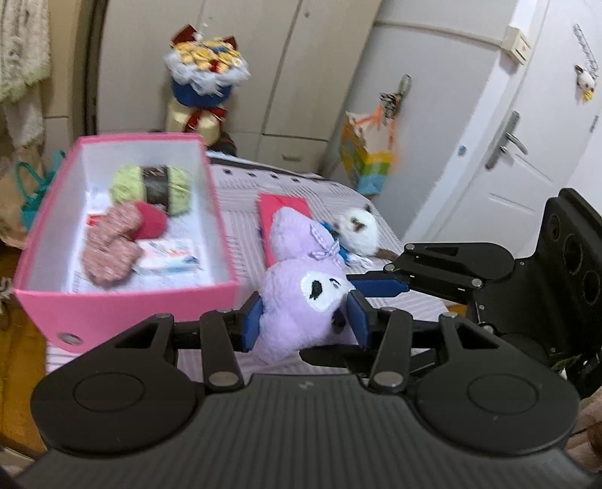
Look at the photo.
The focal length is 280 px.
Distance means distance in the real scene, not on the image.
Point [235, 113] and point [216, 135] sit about 22.0 cm from each other.
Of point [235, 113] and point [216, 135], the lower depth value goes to point [216, 135].
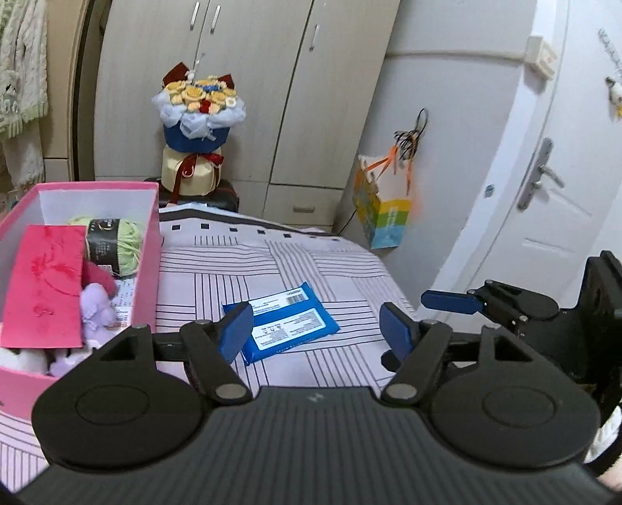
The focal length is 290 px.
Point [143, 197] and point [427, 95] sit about 86.3 cm from each other.
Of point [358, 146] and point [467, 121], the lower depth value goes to point [467, 121].
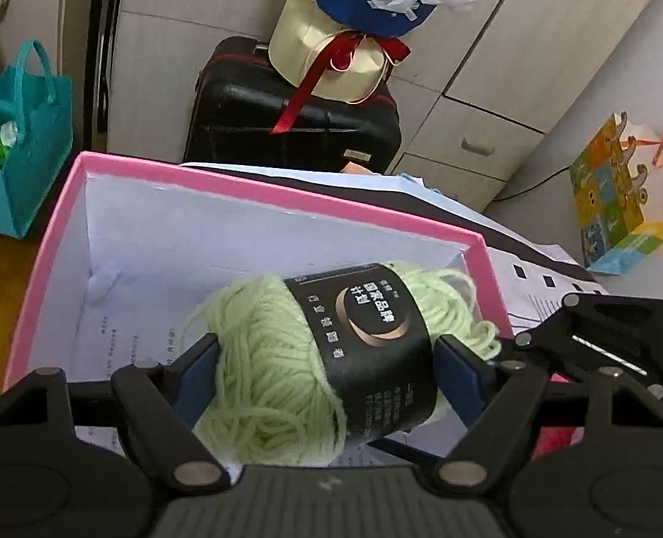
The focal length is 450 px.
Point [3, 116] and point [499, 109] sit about 108.4 cm from each other.
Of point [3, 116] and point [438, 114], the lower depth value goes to point [3, 116].
